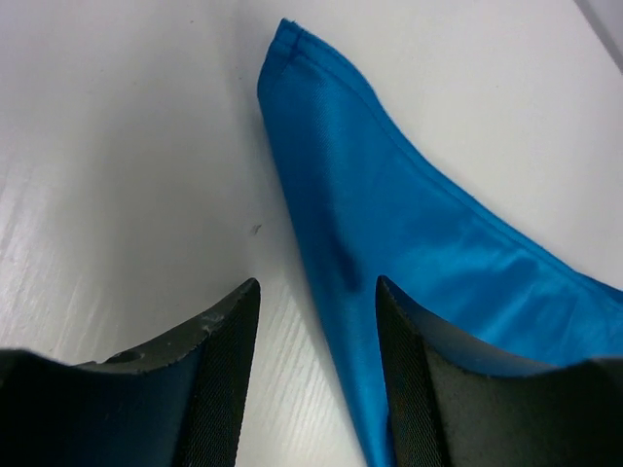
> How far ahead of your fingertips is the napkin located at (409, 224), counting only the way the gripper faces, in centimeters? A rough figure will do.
5 centimeters
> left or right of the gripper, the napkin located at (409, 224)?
Right
